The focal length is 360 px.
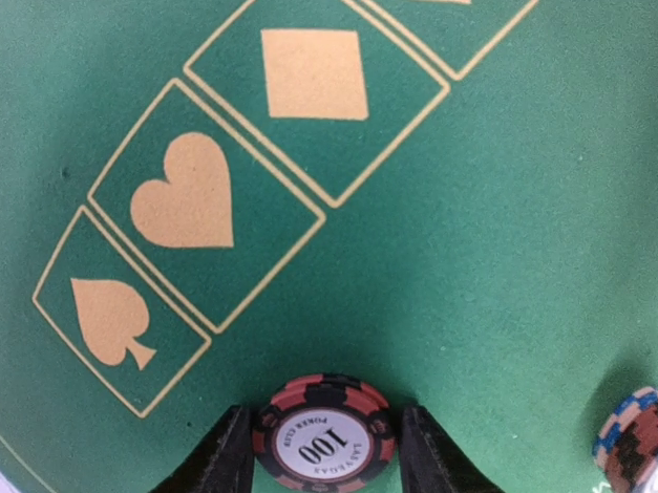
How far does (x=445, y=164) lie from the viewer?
0.083 metres

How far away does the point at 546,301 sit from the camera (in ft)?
0.287

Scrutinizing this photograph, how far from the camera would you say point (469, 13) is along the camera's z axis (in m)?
0.076

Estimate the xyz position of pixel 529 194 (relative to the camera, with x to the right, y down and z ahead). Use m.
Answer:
(0.053, -0.013, 0.083)

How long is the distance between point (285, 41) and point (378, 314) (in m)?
0.073

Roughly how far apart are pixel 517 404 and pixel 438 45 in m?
0.105

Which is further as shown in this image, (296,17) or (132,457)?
(132,457)

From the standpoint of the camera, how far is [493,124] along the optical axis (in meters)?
0.081

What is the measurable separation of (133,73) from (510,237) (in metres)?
0.111

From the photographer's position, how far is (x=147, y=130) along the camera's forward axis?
8.3cm

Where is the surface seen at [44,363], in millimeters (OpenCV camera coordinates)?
(-102, 42, 95)

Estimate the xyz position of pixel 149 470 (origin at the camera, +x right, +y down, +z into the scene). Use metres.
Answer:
(-0.064, 0.081, 0.100)

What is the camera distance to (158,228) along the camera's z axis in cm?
8.7

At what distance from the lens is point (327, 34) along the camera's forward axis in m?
0.079

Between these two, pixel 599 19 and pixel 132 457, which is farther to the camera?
pixel 132 457

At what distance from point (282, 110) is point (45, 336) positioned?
0.108 metres

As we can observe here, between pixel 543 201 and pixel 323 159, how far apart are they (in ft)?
0.194

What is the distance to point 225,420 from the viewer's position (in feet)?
0.259

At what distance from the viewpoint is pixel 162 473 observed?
10.0cm

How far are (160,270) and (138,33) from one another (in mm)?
68
